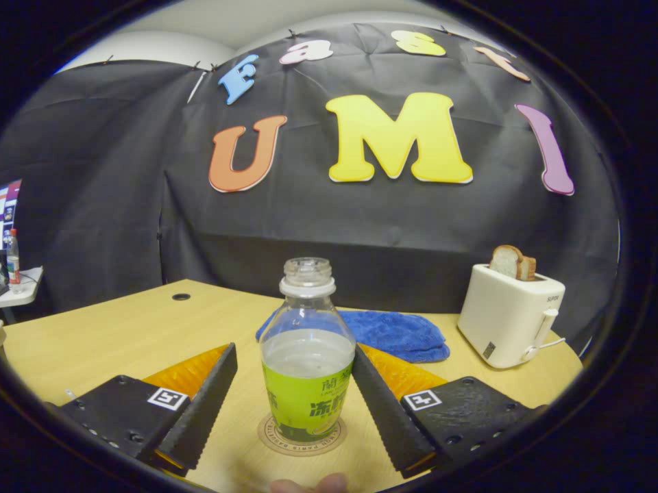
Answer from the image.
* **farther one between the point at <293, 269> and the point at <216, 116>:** The point at <216, 116>.
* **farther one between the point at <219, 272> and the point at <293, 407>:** The point at <219, 272>.
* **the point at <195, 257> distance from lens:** 73.2cm.
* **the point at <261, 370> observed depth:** 27.2cm.
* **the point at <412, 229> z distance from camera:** 47.6cm.
